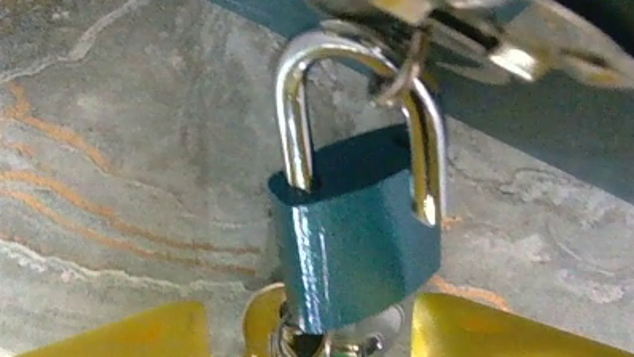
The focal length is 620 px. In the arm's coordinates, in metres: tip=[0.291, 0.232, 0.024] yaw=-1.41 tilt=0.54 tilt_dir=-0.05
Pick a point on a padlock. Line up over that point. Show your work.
Padlock: pixel (359, 244)
Where the gripper would land: (311, 328)
Error right in the picture ≈ 0.005 m
Error up in the picture ≈ 0.014 m
Picture right, in the arm's axes = (cos(yaw), sin(yaw)) = (cos(-1.41), sin(-1.41)) = (0.160, -0.987)
Picture up, in the arm's axes = (-sin(yaw), cos(yaw)) = (0.987, 0.160)
Move = error right · picture right + error up · picture up = 0.005 · (0.160, -0.987) + 0.014 · (0.987, 0.160) = (0.015, -0.003) m
Target = tip + move = (0.291, 0.232) + (0.015, -0.003) = (0.306, 0.229) m
Distance to move = √(0.015² + (-0.003)²) = 0.015 m
Lined up to begin with (within 0.02 m)? 0.015 < 0.02, so yes
